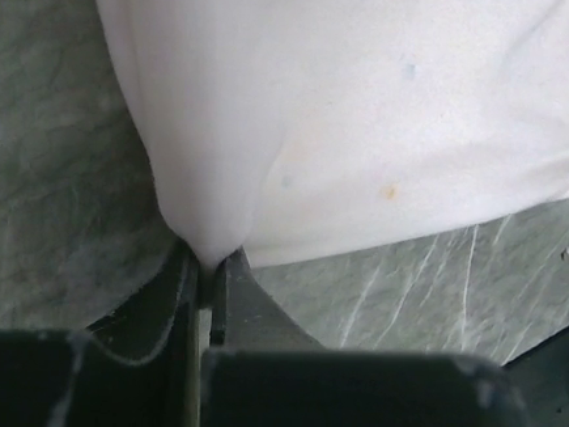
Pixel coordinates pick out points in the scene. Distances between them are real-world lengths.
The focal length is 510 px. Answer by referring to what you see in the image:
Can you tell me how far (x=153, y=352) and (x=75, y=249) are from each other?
3.29 inches

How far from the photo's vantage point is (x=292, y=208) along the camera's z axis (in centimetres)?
15.9

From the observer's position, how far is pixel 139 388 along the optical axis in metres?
0.04

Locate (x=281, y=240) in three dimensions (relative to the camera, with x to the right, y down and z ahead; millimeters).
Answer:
(-1, 8, 164)

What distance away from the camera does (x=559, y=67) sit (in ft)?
0.66

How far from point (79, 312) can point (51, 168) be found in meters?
0.05

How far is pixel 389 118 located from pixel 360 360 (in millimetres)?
143

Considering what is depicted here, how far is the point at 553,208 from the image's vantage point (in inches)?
11.36

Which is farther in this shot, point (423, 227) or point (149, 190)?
point (423, 227)

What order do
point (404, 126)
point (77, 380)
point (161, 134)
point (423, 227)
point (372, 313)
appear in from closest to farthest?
point (77, 380) < point (161, 134) < point (404, 126) < point (423, 227) < point (372, 313)

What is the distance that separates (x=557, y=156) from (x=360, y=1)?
0.12 m

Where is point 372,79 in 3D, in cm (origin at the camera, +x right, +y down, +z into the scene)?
(2.7, -4.1, 15.9)

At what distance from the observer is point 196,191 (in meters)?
0.14

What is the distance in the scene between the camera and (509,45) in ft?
0.60

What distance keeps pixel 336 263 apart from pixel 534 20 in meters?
0.11

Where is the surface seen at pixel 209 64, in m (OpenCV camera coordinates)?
(-0.019, -0.038, 0.127)

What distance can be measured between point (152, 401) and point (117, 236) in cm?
10.2

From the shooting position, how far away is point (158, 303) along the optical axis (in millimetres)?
92

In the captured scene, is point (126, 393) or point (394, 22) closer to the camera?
point (126, 393)

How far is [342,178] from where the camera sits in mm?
165

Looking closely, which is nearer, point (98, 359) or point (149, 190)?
point (98, 359)

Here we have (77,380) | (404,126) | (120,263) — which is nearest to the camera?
(77,380)

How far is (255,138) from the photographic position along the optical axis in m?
0.14
